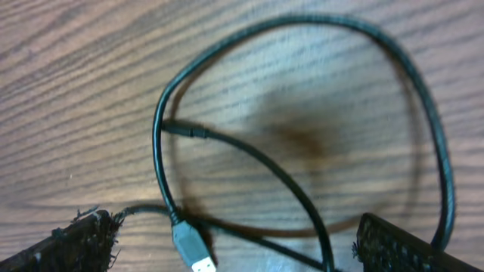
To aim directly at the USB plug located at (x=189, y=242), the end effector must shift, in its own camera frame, down.
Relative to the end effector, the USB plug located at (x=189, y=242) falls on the left.
